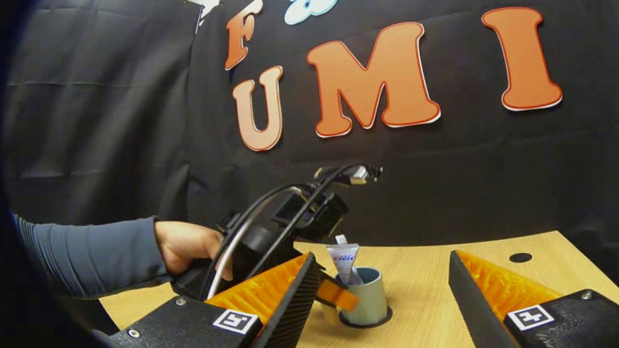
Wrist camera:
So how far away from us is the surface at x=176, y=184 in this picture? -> About 112 cm.
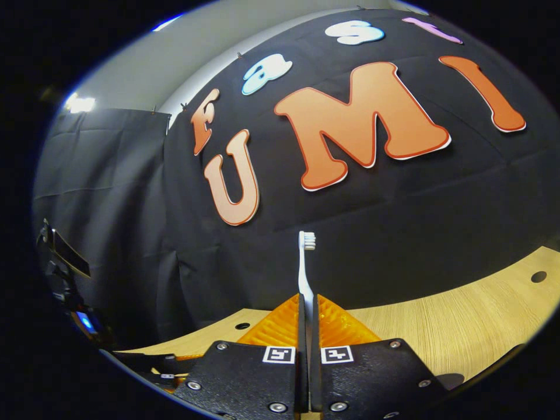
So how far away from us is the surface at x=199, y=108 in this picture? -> About 76 cm.
